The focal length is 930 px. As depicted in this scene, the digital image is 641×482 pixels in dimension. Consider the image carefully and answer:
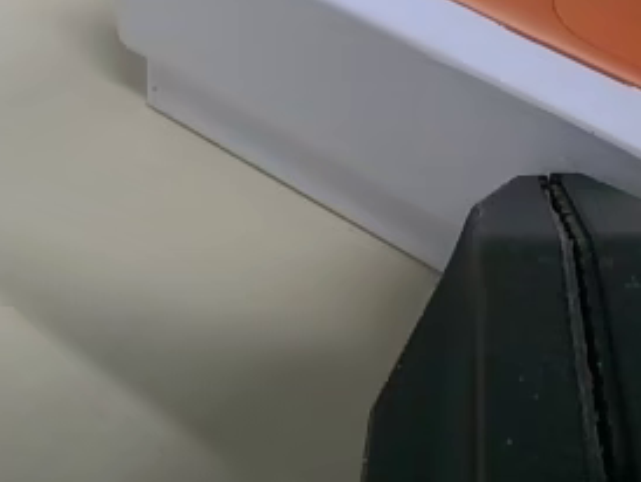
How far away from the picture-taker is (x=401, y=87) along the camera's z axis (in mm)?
109

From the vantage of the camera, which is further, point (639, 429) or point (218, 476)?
point (218, 476)

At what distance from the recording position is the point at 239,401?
0.11 metres

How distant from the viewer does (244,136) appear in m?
0.14

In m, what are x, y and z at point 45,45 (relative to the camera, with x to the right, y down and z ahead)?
(-0.045, -0.033, 0.159)

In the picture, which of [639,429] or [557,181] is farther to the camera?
[557,181]

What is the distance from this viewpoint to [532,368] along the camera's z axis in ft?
0.21

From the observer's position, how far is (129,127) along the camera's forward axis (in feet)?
0.48

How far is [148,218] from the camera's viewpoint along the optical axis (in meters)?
0.13

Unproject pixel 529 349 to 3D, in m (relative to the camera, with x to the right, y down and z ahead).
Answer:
(0.015, 0.008, 0.064)

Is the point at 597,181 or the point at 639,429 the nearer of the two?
the point at 639,429

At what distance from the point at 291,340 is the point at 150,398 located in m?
0.02

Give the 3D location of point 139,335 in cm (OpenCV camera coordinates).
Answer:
(-2.1, 1.1, 11.9)

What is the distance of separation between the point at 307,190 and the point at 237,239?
13 millimetres

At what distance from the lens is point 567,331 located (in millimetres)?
66

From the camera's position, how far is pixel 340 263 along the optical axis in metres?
0.13

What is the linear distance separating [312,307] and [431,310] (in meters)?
0.05

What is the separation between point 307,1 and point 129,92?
5.2 cm

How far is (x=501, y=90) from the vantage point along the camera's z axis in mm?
98

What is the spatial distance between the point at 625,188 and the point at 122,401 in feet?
0.20

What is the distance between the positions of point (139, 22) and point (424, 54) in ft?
0.17
